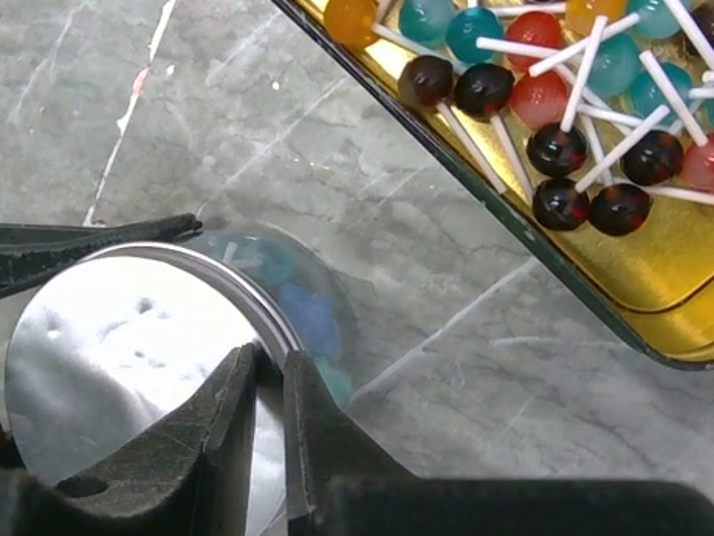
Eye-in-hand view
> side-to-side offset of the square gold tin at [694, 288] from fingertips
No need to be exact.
Taken left-right from the claw, the square gold tin at [694, 288] is located 11 cm right.
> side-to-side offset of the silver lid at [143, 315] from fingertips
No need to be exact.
Taken left-right from the claw, the silver lid at [143, 315] is located 3 cm left.
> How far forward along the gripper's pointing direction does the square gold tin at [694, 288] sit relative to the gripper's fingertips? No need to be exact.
To be level with the square gold tin at [694, 288], the gripper must still advance 3 cm.
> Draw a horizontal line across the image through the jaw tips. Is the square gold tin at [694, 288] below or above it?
The square gold tin at [694, 288] appears above the jaw tips in the image.
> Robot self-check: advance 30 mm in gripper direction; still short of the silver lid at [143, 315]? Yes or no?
No.
